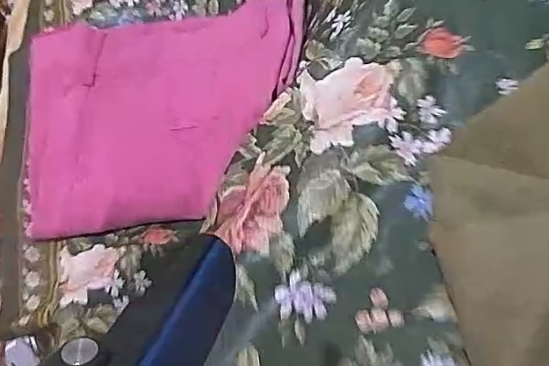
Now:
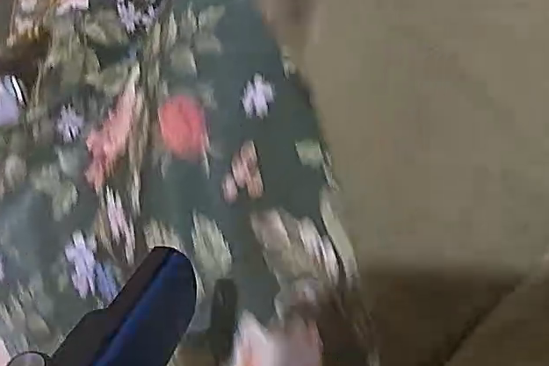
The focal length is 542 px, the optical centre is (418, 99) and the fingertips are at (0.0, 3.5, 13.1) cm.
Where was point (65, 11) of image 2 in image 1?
[67, 304]
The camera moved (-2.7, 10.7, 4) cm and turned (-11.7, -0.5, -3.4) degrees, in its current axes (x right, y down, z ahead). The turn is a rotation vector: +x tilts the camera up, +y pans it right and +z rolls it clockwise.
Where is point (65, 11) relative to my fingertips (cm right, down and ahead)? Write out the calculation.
In image 1: (67, 304)
Lens distortion: too large to triangulate
Depth by eye ≈ 24.9 cm
Right of the camera ≈ -19.5 cm
Down from the camera ≈ -4.8 cm
Offset = (right, down, depth) − fingertips = (-19.5, -4.8, 24.9) − (0.0, 3.5, 13.1) = (-19.5, -8.3, 11.8) cm
Between the fingers? no
